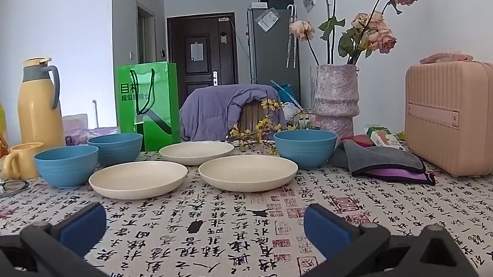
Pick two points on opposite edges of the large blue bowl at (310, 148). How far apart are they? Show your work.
Actual span ≈ 12.9 cm
Opposite edges: (276, 149), (334, 149)
Span in the image = 334 − 276 = 58 px
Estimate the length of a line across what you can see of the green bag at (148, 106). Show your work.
Actual span ≈ 19.4 cm
Opposite edges: (117, 108), (178, 105)
Span in the image = √((178 − 117)² + (108 − 105)²) = 61 px
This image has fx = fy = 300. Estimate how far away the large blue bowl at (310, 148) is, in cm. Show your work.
Depth = focal length × actual span ÷ span in the image = 300 × 12.9 ÷ 58 = 66.7 cm
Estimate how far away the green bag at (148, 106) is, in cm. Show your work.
Depth = focal length × actual span ÷ span in the image = 300 × 19.4 ÷ 61 = 95.4 cm
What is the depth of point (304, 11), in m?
2.690
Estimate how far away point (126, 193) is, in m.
0.507
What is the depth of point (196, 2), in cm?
497.1
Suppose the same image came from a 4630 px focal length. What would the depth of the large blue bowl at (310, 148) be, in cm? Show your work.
Depth = focal length × actual span ÷ span in the image = 4630 × 12.9 ÷ 58 = 1029.8 cm
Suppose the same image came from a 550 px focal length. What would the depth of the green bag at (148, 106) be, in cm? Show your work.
Depth = focal length × actual span ÷ span in the image = 550 × 19.4 ÷ 61 = 174.9 cm
